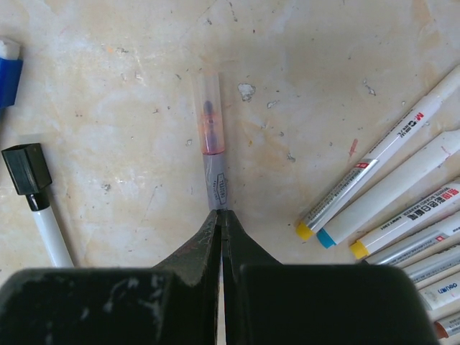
Prompt: How far ahead of the fingertips, along the approach axis, is the pen at (422, 111)? (Unit: inches) Just the number.
Response: 1.4

Prompt: How far do I shift left or right to line up with the pen at (422, 111)? (Unit: inches)
Response: right: 4.0

Prompt: Which side of the fingers is the yellow cap at (360, 251) on, and how far over? (Unit: inches)
Response: right: 3.2

